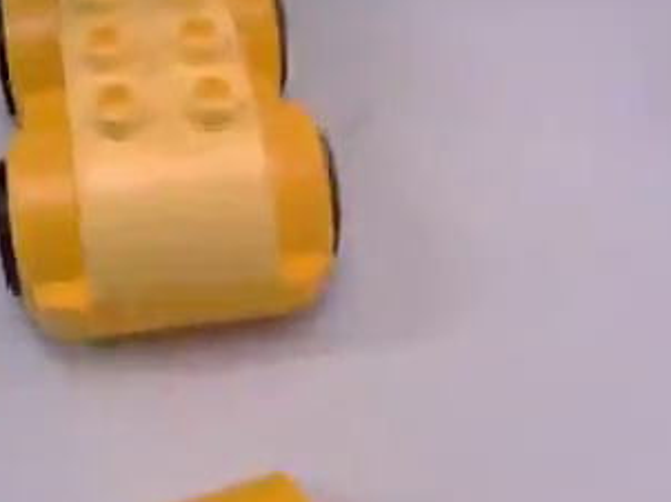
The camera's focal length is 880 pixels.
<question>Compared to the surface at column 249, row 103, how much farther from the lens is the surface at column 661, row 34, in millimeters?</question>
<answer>89 millimetres</answer>
